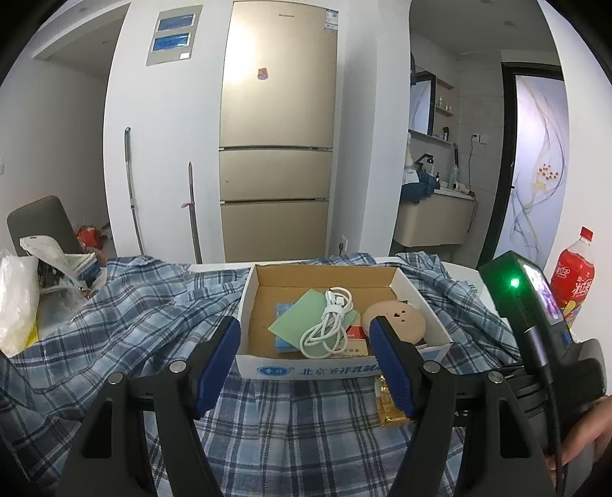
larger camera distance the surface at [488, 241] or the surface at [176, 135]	surface at [488, 241]
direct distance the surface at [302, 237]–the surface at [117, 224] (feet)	4.5
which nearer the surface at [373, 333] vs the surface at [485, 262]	surface at [373, 333]
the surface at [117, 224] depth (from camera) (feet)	4.3
